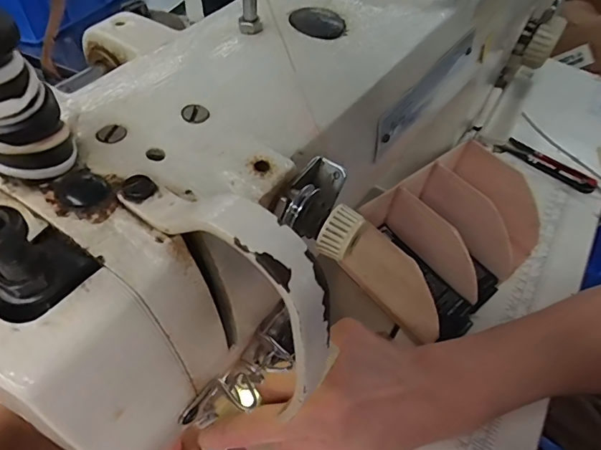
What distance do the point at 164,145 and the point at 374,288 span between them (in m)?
0.254

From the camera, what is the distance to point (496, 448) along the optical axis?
0.290 metres

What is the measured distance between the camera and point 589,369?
0.277 m

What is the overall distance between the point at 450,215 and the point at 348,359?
0.183 m

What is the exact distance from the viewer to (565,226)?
0.433m

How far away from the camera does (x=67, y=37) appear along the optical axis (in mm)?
1076

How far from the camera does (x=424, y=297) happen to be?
0.991 feet

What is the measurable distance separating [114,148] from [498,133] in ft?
1.612

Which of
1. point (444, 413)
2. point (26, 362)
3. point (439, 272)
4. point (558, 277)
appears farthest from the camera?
point (558, 277)

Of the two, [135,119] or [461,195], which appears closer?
[135,119]

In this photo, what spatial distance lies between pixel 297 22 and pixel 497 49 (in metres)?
0.311

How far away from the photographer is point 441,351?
0.285 m

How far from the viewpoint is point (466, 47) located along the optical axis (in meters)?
0.224

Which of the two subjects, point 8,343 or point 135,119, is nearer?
point 8,343

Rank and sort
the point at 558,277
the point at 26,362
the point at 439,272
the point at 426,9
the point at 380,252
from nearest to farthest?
the point at 26,362 → the point at 426,9 → the point at 380,252 → the point at 439,272 → the point at 558,277

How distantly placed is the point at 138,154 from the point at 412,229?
0.269 meters

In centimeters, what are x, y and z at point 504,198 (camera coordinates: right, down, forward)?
(18.1, -2.3, 38.8)

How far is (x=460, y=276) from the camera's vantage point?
0.333 metres

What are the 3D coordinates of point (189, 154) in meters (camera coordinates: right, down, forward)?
(-0.030, -0.019, 0.117)

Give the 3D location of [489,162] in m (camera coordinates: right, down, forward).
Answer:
(0.163, -0.054, 0.377)

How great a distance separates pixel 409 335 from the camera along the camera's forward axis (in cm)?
33.2

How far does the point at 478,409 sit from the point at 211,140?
0.237 m

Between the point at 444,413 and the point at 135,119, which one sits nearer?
the point at 135,119
